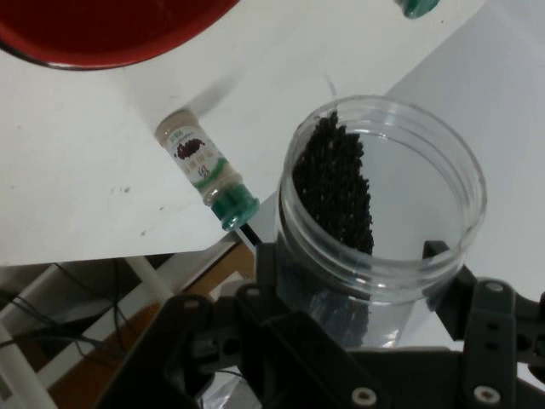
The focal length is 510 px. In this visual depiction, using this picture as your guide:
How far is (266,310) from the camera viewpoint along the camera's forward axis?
5.19 inches

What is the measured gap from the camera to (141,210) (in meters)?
0.536

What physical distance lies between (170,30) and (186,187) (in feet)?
1.110

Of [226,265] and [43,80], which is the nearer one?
[43,80]

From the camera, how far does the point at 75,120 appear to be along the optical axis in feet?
1.120

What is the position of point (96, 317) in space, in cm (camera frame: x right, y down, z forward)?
(-51.3, 33.1, 151.0)

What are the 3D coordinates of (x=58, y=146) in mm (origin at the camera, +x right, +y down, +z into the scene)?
(-146, -39, 353)

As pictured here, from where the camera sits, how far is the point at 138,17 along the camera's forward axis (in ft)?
0.760

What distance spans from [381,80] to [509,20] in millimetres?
378

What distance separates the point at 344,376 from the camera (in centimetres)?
9.7

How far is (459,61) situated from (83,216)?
2.526ft

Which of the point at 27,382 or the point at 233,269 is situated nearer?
the point at 27,382

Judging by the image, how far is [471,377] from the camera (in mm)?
100

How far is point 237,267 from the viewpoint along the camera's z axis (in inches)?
52.18

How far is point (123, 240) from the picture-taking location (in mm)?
573

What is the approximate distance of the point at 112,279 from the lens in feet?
4.523

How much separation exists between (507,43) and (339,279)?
0.942 meters

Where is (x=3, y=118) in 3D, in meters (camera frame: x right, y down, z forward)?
(-0.153, -0.048, 0.296)

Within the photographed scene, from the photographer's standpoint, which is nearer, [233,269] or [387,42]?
[387,42]

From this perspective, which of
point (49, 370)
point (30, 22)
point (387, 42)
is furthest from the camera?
point (49, 370)

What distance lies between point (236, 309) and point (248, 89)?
0.355 meters

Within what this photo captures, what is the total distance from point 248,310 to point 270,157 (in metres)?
0.552

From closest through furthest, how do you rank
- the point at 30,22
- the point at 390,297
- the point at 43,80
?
the point at 390,297
the point at 30,22
the point at 43,80
